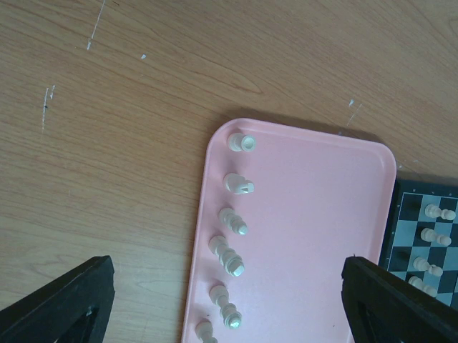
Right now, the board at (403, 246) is 31.7 centimeters from the gripper tips.
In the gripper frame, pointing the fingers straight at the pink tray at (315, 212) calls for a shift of 9.3 centimeters to the right and 9.2 centimeters down.
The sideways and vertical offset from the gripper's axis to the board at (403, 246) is 20.7 centimeters to the right and 14.5 centimeters down.
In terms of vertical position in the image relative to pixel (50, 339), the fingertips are further up.
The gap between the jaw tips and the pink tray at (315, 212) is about 22.3 centimeters.
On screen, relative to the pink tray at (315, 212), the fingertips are lower.
